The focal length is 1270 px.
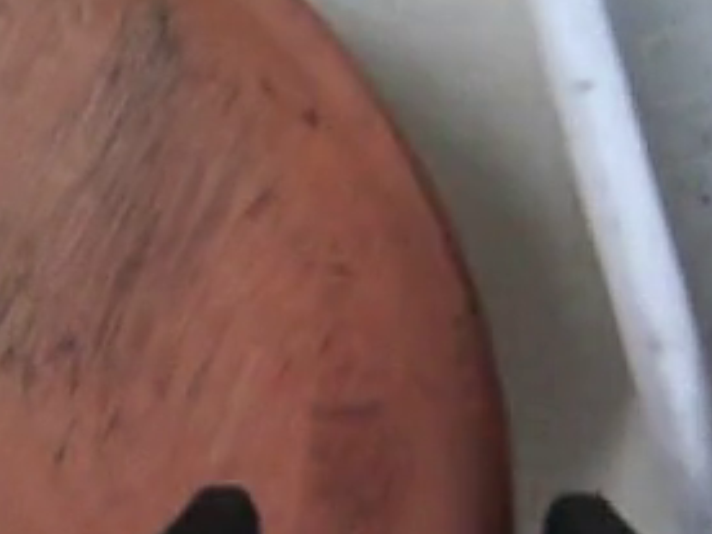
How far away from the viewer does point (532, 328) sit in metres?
0.184

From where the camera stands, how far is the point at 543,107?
0.181 meters

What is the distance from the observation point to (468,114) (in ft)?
0.599

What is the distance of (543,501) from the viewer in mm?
186

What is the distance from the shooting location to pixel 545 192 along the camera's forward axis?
0.596 feet

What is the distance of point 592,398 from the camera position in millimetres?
183
